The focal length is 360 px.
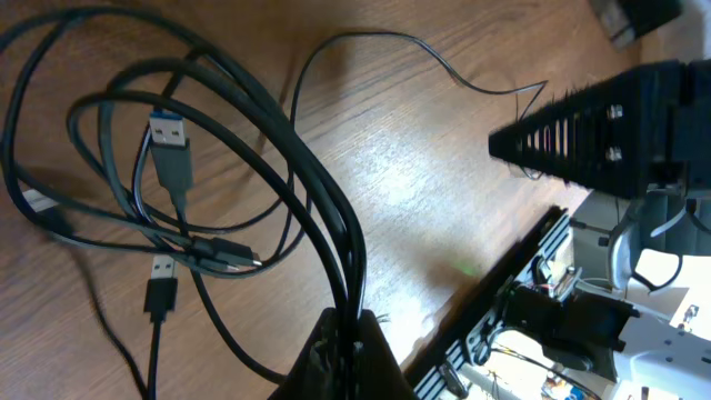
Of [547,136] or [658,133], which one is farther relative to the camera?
[547,136]

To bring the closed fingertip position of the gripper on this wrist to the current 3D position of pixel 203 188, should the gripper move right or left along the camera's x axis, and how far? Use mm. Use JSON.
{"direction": "left", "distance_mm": 102}

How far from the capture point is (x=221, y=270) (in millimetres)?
247

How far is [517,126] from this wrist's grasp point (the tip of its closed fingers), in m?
0.170

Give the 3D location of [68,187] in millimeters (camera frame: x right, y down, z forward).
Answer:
(-159, -8, 197)

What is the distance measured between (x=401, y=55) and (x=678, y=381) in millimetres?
406

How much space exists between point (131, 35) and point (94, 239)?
4.70 inches

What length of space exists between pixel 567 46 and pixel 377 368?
0.591 meters

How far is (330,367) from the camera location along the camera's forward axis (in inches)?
2.50

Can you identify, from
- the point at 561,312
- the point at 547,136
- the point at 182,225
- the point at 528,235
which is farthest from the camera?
the point at 528,235

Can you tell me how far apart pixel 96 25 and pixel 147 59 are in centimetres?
2.7

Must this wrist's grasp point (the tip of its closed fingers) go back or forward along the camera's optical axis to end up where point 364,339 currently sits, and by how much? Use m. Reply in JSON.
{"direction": "back", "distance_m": 0.021}

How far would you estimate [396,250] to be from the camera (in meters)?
0.378

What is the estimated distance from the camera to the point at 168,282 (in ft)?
0.754

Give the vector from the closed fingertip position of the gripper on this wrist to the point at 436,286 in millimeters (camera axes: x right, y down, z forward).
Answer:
(98, 70, 343)

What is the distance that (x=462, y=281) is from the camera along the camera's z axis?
474 millimetres

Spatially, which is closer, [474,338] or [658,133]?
[658,133]

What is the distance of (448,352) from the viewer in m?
0.451

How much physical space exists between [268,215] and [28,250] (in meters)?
0.139

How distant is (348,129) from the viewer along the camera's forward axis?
30.5 centimetres

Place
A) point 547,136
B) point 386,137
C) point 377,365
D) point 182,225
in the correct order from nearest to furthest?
point 377,365, point 547,136, point 182,225, point 386,137

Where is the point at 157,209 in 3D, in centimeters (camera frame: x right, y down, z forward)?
(-12.6, 0.5, 22.7)

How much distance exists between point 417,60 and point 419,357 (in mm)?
348

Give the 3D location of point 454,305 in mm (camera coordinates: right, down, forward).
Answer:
(130, 138, 476)

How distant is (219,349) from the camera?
277 mm

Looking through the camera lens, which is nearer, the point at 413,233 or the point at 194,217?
the point at 194,217

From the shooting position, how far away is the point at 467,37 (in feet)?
1.223
